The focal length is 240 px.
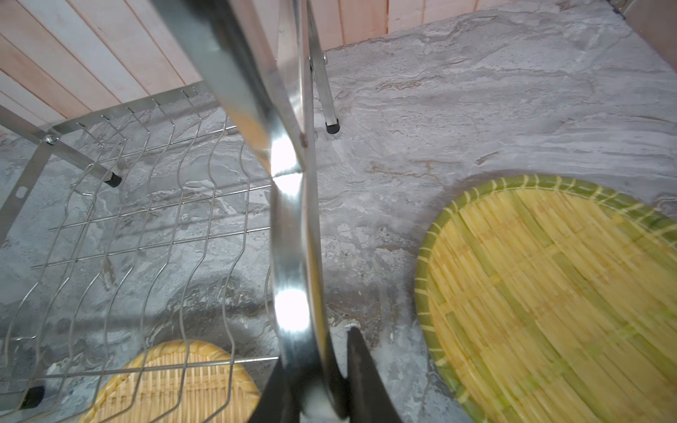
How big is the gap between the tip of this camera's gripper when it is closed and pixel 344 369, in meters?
0.105

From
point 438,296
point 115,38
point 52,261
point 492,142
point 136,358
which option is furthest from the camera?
point 115,38

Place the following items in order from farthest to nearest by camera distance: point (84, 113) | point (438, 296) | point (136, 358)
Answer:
point (84, 113) > point (136, 358) > point (438, 296)

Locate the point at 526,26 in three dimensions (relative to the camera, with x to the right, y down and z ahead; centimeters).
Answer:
(24.4, -20.1, 28.1)

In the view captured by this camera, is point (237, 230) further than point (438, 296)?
Yes

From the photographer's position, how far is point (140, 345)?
22.3 cm

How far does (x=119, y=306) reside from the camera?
0.805 ft

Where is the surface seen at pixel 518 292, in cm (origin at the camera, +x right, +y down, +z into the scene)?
(13.9, 5.6, 16.7)

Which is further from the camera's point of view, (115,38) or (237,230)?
(115,38)

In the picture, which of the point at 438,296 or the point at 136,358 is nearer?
the point at 438,296

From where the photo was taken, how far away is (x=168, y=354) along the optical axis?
19.1 cm

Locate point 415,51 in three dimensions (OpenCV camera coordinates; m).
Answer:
(0.122, -0.189, 0.306)

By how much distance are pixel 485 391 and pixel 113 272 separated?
356mm

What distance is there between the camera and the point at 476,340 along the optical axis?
0.157 m

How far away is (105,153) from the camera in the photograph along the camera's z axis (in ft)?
1.197

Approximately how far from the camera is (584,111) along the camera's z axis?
0.222 metres

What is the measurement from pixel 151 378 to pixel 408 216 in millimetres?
248

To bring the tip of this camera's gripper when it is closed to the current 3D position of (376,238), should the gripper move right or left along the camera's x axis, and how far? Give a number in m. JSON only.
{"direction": "right", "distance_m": 0.050}

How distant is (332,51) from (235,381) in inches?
15.06

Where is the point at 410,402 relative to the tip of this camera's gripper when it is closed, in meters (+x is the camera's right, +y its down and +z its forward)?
(0.062, 0.075, 0.068)

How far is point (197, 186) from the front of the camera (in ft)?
0.958

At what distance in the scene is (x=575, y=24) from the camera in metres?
0.266

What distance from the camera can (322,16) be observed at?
335 millimetres

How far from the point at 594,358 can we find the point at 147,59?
59.3 centimetres

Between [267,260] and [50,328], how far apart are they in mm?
251

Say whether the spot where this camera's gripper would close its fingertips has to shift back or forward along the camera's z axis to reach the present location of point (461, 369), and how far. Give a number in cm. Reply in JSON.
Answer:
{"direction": "forward", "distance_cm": 5.4}

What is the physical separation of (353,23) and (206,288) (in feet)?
1.241
